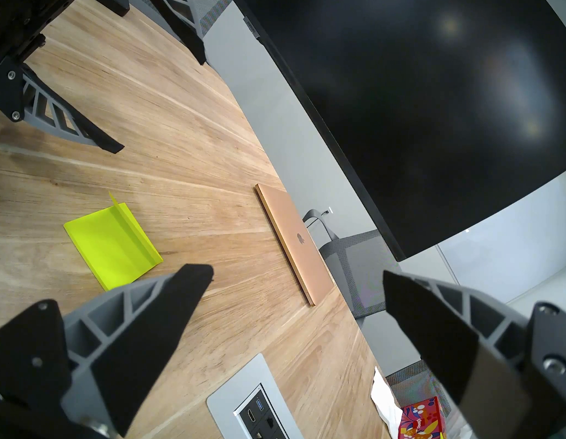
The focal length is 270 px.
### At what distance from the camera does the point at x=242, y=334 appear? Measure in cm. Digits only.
35.6

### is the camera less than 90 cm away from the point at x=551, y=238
no

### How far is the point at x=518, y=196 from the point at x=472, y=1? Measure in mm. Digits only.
251

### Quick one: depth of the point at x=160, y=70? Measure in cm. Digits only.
51.1

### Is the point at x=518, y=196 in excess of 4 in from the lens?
yes

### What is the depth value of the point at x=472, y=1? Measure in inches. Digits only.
9.9

